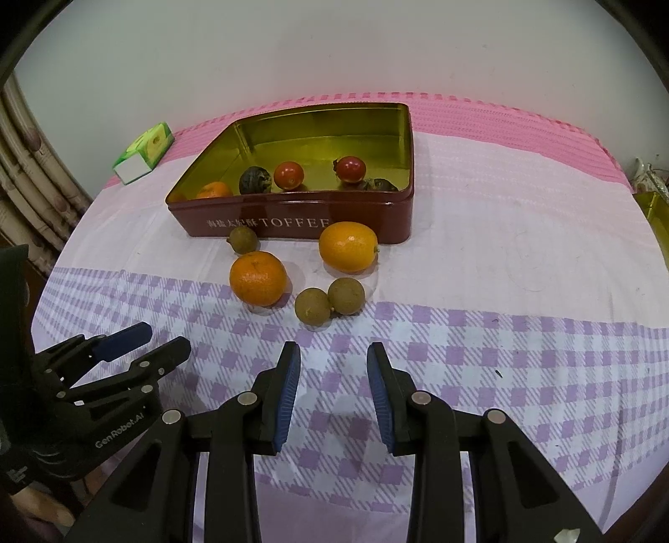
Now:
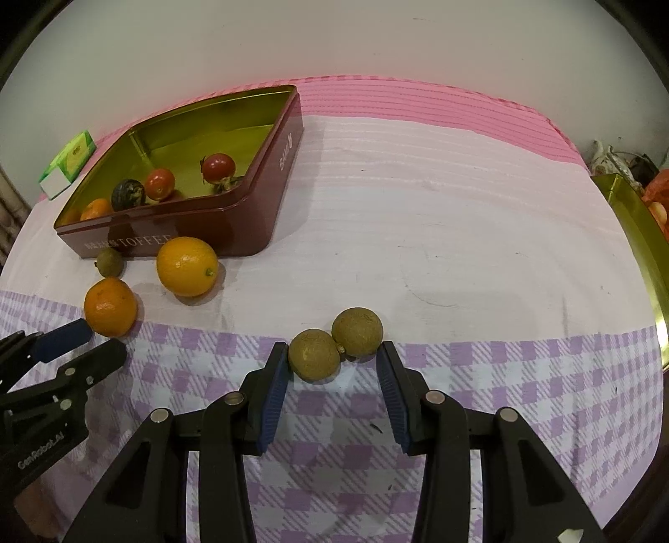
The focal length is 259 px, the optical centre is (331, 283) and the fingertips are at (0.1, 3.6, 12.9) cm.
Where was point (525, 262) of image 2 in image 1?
[582, 264]
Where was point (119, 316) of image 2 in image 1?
[276, 286]
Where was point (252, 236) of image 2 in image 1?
[400, 228]
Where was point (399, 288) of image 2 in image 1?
[504, 277]
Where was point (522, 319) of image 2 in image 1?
[581, 305]
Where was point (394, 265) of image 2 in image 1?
[499, 261]
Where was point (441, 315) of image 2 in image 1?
[532, 298]
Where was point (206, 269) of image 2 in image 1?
[373, 249]
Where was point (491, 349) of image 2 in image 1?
[565, 323]
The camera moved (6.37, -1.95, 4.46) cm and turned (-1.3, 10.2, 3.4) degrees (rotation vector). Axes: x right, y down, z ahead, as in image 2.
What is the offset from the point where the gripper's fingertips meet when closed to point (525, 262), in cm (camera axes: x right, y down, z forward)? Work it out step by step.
In image 1: (582, 264)
Lens distortion: too large to triangulate
Depth by eye ≈ 14.6 cm
Right of the camera ≈ 13.9 cm
Down from the camera ≈ -1.5 cm
Offset = (right, down, depth) − fingertips = (13.9, -1.5, 14.6) − (0.1, 3.6, 12.9) = (13.8, -5.1, 1.7) cm
Is that point where the fingertips would close? no
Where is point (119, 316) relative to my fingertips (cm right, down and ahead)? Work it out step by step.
In image 1: (276, 286)
Lens distortion: too large to triangulate
Depth by eye ≈ 11.8 cm
Right of the camera ≈ -13.1 cm
Down from the camera ≈ 2.0 cm
Offset = (right, down, depth) − fingertips = (-13.1, 2.0, 11.8) − (0.1, 3.6, 12.9) = (-13.2, -1.6, -1.1) cm
Is that point where the fingertips would close? no
